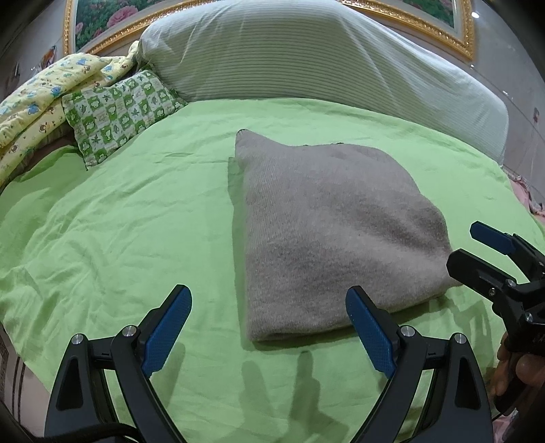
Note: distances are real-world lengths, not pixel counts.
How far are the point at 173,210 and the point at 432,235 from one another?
0.325m

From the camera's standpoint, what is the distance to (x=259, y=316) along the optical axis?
145 millimetres

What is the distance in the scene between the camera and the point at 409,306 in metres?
0.152

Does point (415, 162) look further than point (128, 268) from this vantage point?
Yes

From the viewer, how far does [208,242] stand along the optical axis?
0.229 m

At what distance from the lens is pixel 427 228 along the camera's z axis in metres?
0.183

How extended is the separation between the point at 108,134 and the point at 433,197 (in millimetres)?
780

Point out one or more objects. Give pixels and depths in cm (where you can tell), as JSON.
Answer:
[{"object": "green checked small pillow", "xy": [119, 116], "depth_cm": 41.4}, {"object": "large striped pillow", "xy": [306, 58], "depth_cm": 44.1}, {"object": "grey knitted garment", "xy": [326, 231], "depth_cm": 17.3}, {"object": "green bedsheet", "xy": [119, 211], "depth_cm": 26.1}, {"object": "yellow printed quilt", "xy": [41, 98]}]

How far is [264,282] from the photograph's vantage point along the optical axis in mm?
159

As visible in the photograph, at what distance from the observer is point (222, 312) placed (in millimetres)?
173

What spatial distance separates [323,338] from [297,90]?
0.620 meters

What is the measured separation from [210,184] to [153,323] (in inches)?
10.21

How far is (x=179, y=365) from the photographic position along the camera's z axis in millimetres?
135

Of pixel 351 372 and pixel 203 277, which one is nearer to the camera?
pixel 351 372

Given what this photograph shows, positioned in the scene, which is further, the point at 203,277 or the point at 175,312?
the point at 203,277

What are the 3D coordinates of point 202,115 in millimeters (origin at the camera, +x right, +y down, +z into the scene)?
(-187, -313, 507)

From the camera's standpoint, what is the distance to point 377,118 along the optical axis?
1.603ft

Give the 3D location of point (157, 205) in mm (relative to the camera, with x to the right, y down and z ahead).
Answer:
(-161, -31, 272)
